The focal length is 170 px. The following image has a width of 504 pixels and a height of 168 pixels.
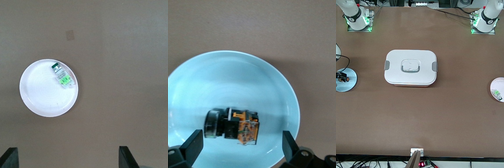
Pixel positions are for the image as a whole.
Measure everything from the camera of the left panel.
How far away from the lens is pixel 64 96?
21.82 inches

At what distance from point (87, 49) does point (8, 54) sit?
252 mm

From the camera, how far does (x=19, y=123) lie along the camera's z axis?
1.884 ft

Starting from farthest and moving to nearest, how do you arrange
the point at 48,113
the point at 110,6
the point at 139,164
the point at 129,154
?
the point at 139,164, the point at 48,113, the point at 110,6, the point at 129,154

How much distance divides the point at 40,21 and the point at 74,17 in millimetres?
106

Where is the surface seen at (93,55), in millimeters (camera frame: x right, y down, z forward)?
(29, -88, 538)

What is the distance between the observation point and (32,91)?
0.553 meters

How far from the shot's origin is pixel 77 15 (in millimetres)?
518

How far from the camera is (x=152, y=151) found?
0.590 m

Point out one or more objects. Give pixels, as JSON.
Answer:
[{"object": "green-and-clear component", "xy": [61, 74]}]

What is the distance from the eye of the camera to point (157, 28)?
0.525 meters

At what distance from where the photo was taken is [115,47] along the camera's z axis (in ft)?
1.751

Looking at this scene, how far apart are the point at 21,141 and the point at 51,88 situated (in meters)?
0.219

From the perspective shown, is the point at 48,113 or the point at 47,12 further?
the point at 48,113

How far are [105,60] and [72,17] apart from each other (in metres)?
0.165

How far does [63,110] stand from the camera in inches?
21.87

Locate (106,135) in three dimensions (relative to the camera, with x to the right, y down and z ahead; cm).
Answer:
(7.5, 17.6, 58.1)

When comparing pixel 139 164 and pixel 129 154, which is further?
pixel 139 164
